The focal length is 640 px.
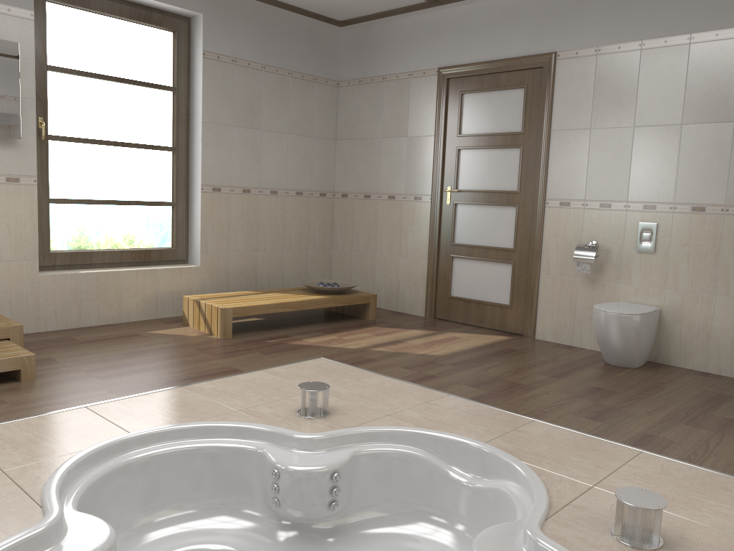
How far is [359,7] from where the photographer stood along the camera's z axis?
5327 millimetres

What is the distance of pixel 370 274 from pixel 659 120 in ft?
9.27

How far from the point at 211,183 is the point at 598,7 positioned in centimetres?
321

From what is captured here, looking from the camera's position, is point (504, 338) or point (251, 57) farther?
point (251, 57)

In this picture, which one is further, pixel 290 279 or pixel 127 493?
pixel 290 279

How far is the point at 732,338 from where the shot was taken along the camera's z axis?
396cm

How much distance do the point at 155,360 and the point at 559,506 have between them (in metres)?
2.54

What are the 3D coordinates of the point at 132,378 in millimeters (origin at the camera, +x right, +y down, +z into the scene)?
(-1262, 553, 3419)

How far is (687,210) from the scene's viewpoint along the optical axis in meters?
4.10

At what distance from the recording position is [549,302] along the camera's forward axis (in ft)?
15.7

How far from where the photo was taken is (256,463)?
8.81ft

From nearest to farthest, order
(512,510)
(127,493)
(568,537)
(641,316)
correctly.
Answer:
(568,537), (512,510), (127,493), (641,316)

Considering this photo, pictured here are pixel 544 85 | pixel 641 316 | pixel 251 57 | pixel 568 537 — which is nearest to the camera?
pixel 568 537

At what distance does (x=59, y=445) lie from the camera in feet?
8.17

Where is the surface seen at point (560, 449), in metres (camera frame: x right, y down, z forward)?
(0.82, 0.73, 2.67)

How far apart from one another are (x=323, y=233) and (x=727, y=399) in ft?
12.6

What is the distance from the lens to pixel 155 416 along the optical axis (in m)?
2.86

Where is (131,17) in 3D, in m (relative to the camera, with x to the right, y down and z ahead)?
(-1.77, -1.94, 4.79)

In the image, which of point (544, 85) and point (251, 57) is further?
point (251, 57)

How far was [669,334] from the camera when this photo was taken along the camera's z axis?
13.8ft

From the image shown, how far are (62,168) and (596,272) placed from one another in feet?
12.8

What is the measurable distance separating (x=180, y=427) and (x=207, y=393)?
52 centimetres

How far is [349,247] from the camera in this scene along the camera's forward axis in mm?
6198
